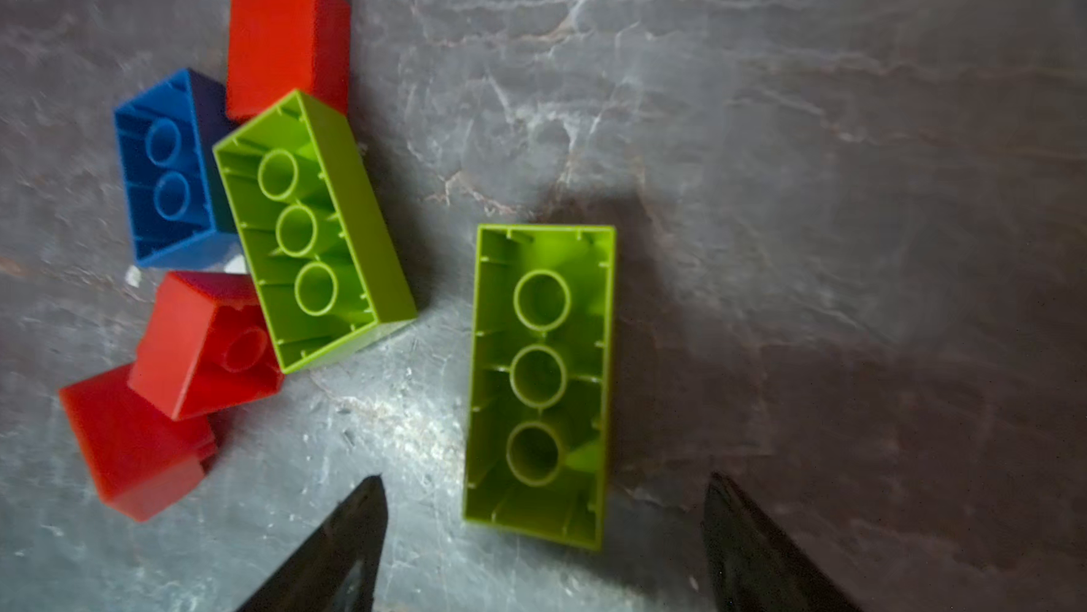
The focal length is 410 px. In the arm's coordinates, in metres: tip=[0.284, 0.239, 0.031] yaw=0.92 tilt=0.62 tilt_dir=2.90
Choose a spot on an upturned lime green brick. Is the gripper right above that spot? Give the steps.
Upturned lime green brick: pixel (540, 381)
Going straight down, the gripper lands at: (533, 503)
Error right in the image: about 0.001 m
Error up in the image: about 0.026 m
Image right, in the arm's axes = (cos(yaw), sin(yaw)) = (cos(0.92), sin(0.92)) = (0.606, 0.796)
Image up, in the arm's axes = (-sin(yaw), cos(yaw)) = (-0.796, 0.606)
Move = error right * image right + error up * image up = 0.001 * (0.606, 0.796) + 0.026 * (-0.796, 0.606) = (-0.020, 0.017) m
Goal = tip + move = (0.284, 0.239) + (-0.020, 0.017) = (0.264, 0.256) m
Distance to move = sqrt((-0.020)^2 + 0.017^2) = 0.026 m
Lined up (within 0.02 m)? 0.026 >= 0.02, so no
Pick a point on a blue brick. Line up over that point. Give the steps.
Blue brick: pixel (170, 177)
Going straight down, the gripper lands at: (533, 503)
Error right in the image: about -0.110 m
Error up in the image: about 0.078 m
Image right, in the arm's axes = (cos(yaw), sin(yaw)) = (cos(0.92), sin(0.92)) = (0.606, 0.796)
Image up, in the arm's axes = (-sin(yaw), cos(yaw)) = (-0.796, 0.606)
Move = error right * image right + error up * image up = -0.110 * (0.606, 0.796) + 0.078 * (-0.796, 0.606) = (-0.129, -0.040) m
Goal = tip + move = (0.284, 0.239) + (-0.129, -0.040) = (0.155, 0.199) m
Distance to move = sqrt((-0.129)^2 + (-0.040)^2) = 0.135 m
Lined up to begin with (within 0.02 m)? 0.135 >= 0.02, so no
